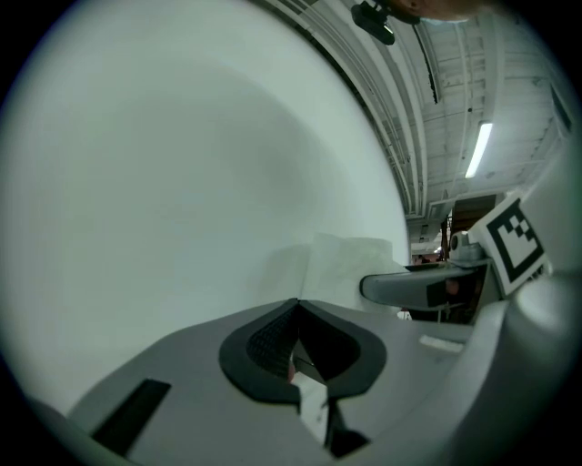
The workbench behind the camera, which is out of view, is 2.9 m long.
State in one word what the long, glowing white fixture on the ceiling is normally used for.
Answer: Lighting
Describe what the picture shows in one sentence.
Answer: A wide-angle wrist camera looks past a grey gripper with black fingertips at a smooth, pale surface, with a black-and-white square marker and an industrial-looking ceiling off to the right.
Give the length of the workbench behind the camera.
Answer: The workbench behind the camera is 2.9 m long.
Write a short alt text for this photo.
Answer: A fisheye view of a gripper with black fingertips in front of a large pale surface.
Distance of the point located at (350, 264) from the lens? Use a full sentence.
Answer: The picture puts the point located at (350, 264) at a depth of 14.0 centimetres.
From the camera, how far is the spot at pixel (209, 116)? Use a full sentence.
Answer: In this image, the depth of the spot at pixel (209, 116) is roughly 10.4 centimetres.
